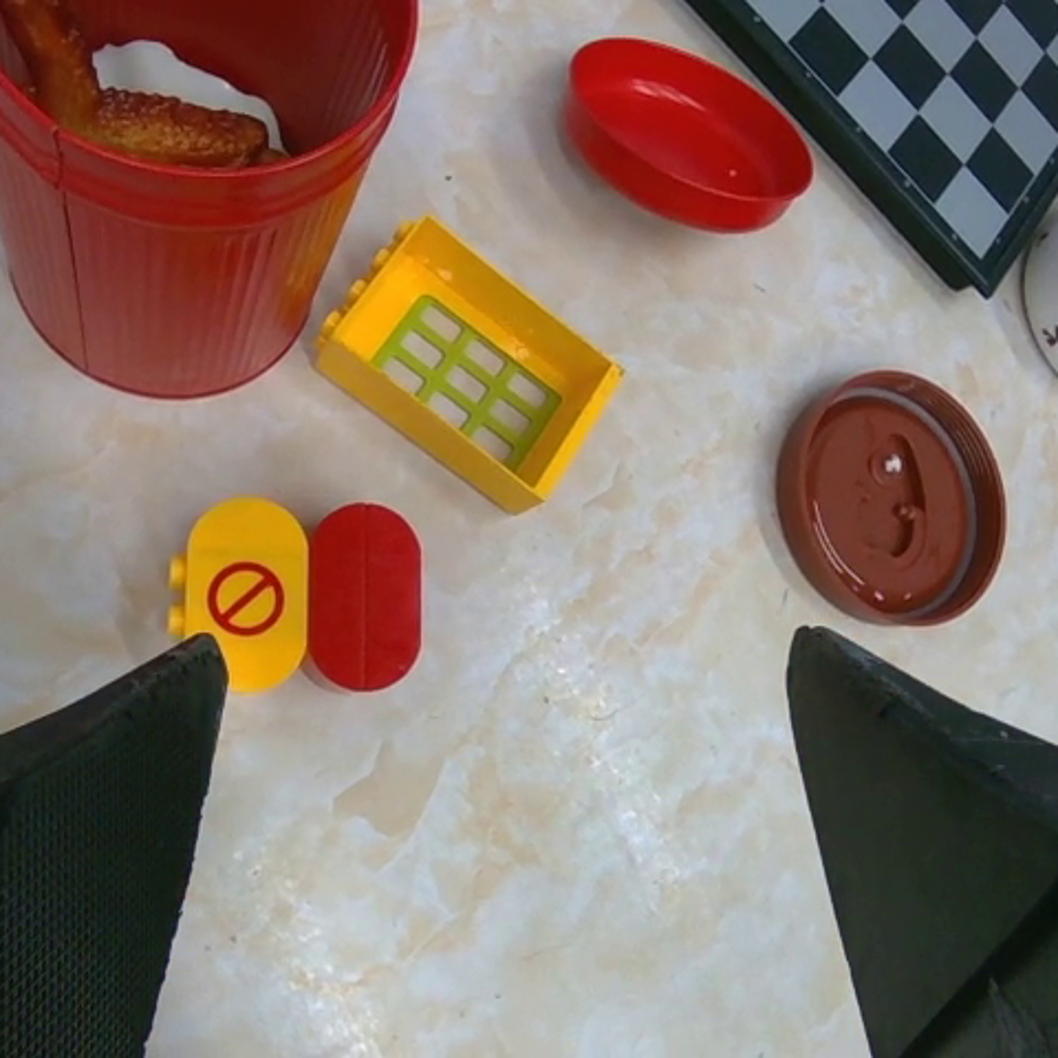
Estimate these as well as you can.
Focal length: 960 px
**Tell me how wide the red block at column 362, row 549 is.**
roughly 3.6 cm

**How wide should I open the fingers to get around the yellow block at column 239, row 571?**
roughly 3.8 cm

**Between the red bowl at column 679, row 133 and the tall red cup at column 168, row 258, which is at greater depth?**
the red bowl

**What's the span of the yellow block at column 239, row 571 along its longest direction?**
roughly 6.1 cm

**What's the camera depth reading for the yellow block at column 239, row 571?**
roughly 30.5 cm

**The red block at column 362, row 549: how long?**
roughly 6.3 cm

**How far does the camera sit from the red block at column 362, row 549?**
roughly 32.0 cm

